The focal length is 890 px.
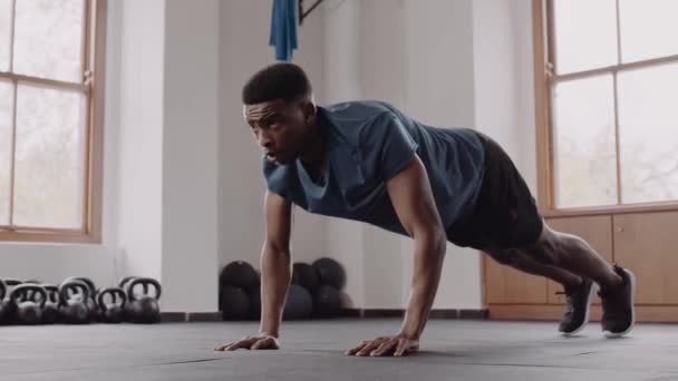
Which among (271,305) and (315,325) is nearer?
(271,305)

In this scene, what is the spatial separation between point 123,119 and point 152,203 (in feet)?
2.28

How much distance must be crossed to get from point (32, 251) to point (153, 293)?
0.78 metres

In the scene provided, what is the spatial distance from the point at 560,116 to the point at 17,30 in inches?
144

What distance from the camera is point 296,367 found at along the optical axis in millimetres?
1943

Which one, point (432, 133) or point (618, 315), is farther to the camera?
point (618, 315)

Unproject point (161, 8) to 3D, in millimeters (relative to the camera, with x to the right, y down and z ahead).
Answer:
(-1152, -1181, 5785)

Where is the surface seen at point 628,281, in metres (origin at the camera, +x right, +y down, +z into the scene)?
(1.02, 0.32, 3.13)

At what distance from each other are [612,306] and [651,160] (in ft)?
8.80

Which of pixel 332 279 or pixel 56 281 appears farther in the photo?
pixel 332 279

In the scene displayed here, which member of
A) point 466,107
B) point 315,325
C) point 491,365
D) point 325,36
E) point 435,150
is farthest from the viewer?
point 325,36

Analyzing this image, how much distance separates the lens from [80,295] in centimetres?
530

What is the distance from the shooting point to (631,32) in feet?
19.0

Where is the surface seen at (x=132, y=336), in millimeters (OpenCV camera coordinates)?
(-859, 609, 3709)

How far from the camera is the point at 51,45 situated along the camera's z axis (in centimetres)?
600

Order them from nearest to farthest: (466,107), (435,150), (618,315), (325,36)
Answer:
(435,150), (618,315), (466,107), (325,36)

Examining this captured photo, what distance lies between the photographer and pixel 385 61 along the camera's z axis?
6.75 m

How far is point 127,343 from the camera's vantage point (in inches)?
126

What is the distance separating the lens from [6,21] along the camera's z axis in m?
5.77

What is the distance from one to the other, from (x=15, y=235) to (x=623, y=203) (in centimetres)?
386

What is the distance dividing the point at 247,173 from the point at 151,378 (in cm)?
489

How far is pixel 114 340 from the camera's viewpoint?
346cm

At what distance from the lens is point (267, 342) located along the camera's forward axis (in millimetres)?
2449
